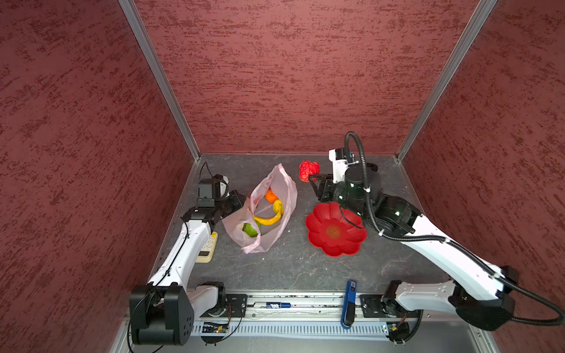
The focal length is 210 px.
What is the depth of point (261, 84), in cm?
93.8
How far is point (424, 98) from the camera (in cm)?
100.1
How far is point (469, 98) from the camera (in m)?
0.803
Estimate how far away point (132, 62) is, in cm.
76.6
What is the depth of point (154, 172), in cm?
89.3
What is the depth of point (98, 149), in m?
0.627
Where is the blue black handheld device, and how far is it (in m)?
(350, 297), 0.755 m
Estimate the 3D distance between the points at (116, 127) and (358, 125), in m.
1.020
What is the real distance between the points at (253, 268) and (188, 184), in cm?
60.6
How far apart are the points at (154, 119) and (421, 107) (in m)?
1.214
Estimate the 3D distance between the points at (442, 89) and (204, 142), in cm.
120.3
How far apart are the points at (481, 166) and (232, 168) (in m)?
1.077
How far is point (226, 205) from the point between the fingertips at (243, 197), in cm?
14.2
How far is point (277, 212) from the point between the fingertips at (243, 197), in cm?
17.5
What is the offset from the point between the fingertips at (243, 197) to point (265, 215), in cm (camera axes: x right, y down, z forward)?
7.3, 9.3, 13.1
